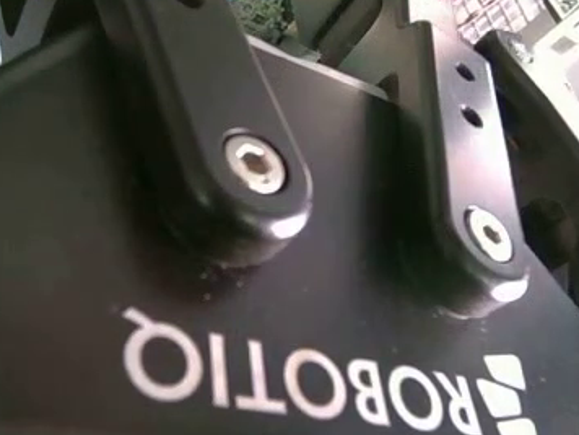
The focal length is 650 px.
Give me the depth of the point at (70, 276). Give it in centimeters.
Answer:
The camera is 6.4cm from the point at (70, 276).
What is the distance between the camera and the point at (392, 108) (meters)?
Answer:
It's 0.109m away.
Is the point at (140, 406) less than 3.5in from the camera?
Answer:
Yep
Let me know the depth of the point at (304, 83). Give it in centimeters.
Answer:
Close to 10.0cm.
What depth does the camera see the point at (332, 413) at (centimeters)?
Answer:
It's 7.1cm away.
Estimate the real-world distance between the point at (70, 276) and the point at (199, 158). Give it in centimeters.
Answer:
My estimate is 1.9cm.
